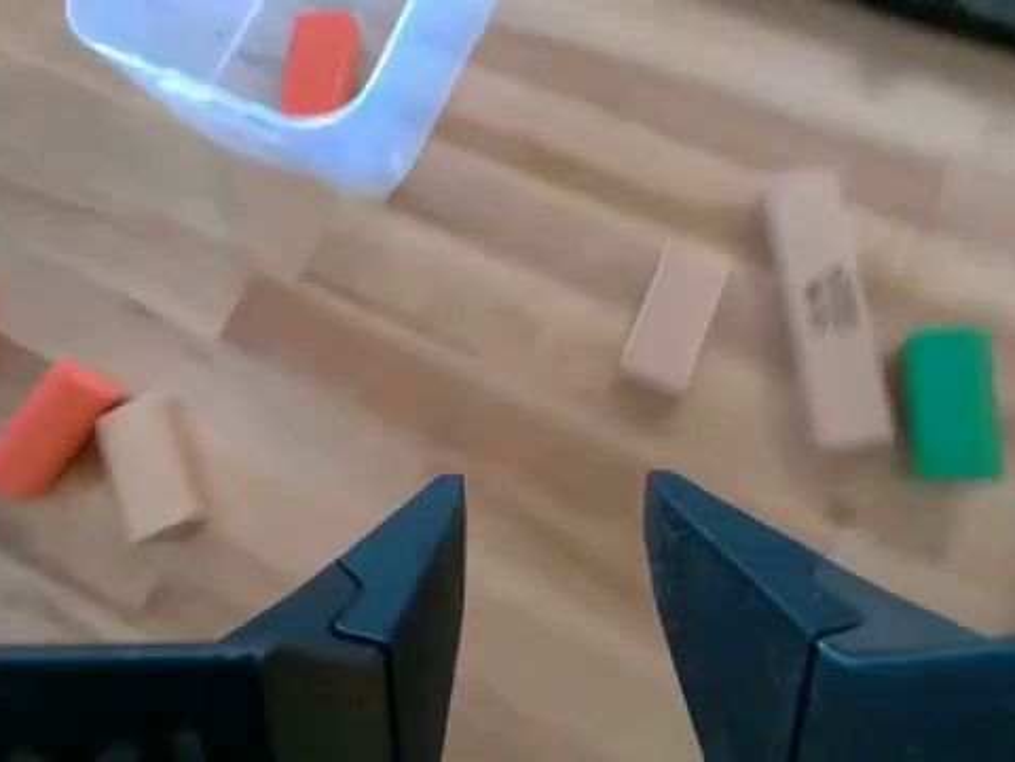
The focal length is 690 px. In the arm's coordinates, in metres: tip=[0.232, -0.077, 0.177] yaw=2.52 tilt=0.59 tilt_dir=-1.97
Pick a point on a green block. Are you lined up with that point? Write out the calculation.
Green block: at (946, 352)
Going straight down, the gripper lands at: (584, 519)
Error right in the image ≈ 0.147 m
Error up in the image ≈ 0.067 m
Image right, in the arm's axes = (cos(yaw), sin(yaw)) = (cos(2.52), sin(2.52)) = (-0.813, 0.582)
Image up, in the arm's axes = (-sin(yaw), cos(yaw)) = (-0.582, -0.813)
Move = error right × image right + error up × image up = 0.147 × (-0.813, 0.582) + 0.067 × (-0.582, -0.813) = (-0.159, 0.031) m
Goal = tip + move = (0.232, -0.077) + (-0.159, 0.031) = (0.073, -0.046) m
Length of the move = √((-0.159)² + 0.031²) = 0.162 m
Lined up (within 0.02 m)? 0.162 ≥ 0.02, so no
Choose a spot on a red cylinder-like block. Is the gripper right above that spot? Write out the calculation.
Red cylinder-like block: at (34, 445)
Going straight down, the gripper lands at: (584, 519)
Error right in the image ≈ -0.246 m
Error up in the image ≈ 0.031 m
Image right, in the arm's axes = (cos(yaw), sin(yaw)) = (cos(2.52), sin(2.52)) = (-0.813, 0.582)
Image up, in the arm's axes = (-sin(yaw), cos(yaw)) = (-0.582, -0.813)
Move = error right × image right + error up × image up = -0.246 × (-0.813, 0.582) + 0.031 × (-0.582, -0.813) = (0.182, -0.168) m
Goal = tip + move = (0.232, -0.077) + (0.182, -0.168) = (0.414, -0.245) m
Length of the move = √(0.182² + (-0.168)²) = 0.248 m
Lined up (within 0.02 m)? 0.248 ≥ 0.02, so no
